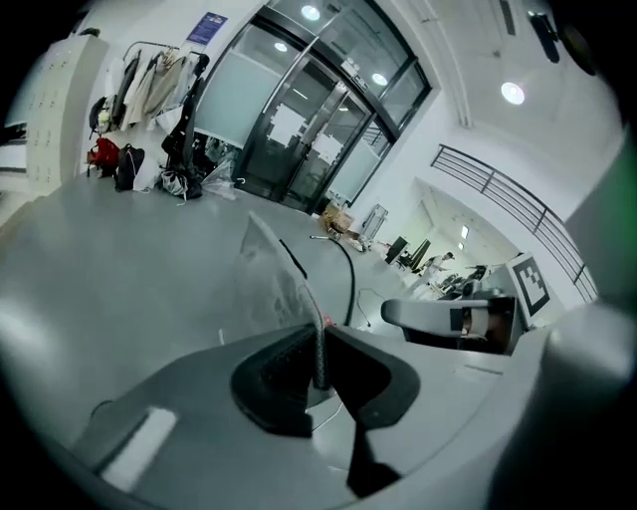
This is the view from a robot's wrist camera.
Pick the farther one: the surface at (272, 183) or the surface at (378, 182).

surface at (378, 182)

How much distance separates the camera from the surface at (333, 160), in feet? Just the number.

8.8

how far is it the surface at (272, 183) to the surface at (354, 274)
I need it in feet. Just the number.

6.8

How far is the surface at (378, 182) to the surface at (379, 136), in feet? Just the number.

3.6

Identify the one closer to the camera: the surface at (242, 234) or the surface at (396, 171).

surface at (242, 234)

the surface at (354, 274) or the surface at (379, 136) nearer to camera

surface at (354, 274)

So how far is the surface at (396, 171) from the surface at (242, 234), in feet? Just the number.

12.1

